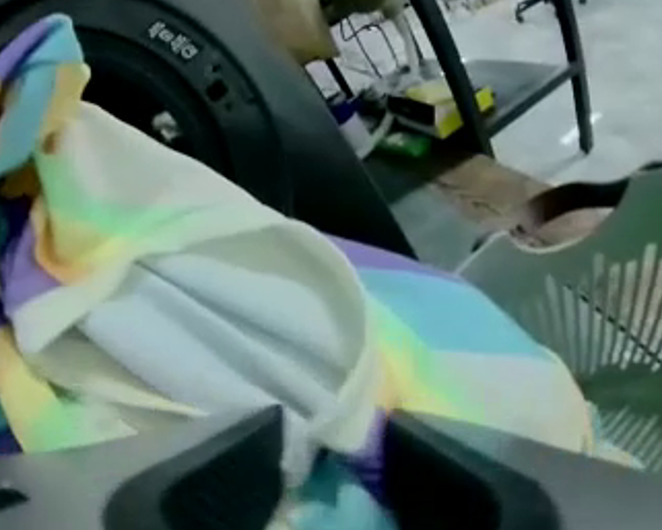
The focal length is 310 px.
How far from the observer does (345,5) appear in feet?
2.735

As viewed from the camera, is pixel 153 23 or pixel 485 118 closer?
pixel 153 23

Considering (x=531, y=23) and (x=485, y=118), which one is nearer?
(x=485, y=118)

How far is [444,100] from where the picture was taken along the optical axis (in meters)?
0.702

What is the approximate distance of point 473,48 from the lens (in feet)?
6.650

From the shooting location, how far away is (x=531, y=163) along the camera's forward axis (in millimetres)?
982

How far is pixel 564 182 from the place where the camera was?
854 millimetres

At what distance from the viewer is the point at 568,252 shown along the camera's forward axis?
18.5 cm

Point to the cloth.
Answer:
[194, 306]

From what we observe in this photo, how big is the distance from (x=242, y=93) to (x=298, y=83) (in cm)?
5.9

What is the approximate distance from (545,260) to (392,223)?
0.256 meters

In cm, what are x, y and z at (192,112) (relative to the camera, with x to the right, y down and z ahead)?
(-14.4, -15.7, 28.8)

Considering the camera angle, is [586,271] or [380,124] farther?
[380,124]

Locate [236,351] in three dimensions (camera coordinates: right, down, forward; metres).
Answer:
(-0.034, 0.031, 0.109)

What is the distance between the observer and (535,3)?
1862mm

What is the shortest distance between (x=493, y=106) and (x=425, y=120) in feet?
0.647

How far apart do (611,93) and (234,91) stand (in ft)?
5.187

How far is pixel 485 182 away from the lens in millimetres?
653
